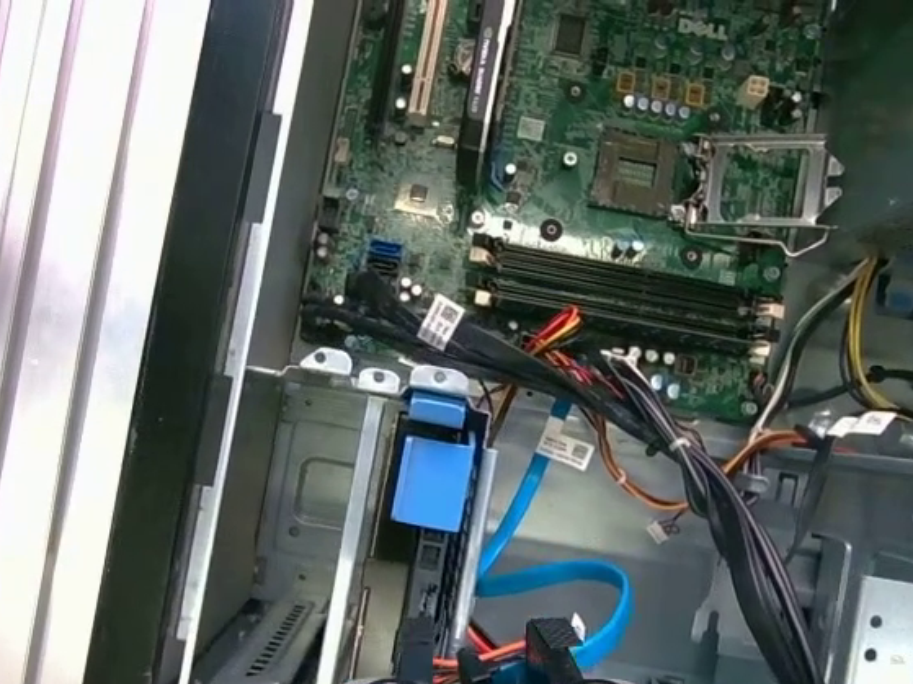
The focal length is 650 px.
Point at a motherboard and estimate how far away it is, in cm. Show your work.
Position in the image: (531, 151)
Endpoints: (338, 120), (813, 219)
Span in pixels = √((813 − 338)² + (219 − 120)²) = 485 px
Physical span ≈ 24.4 cm
Depth = focal length × physical span ÷ span in pixels = 650 × 24.4 ÷ 485 = 32.7 cm
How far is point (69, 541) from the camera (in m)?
0.352
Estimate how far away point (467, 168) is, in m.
0.292
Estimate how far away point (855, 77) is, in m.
0.319
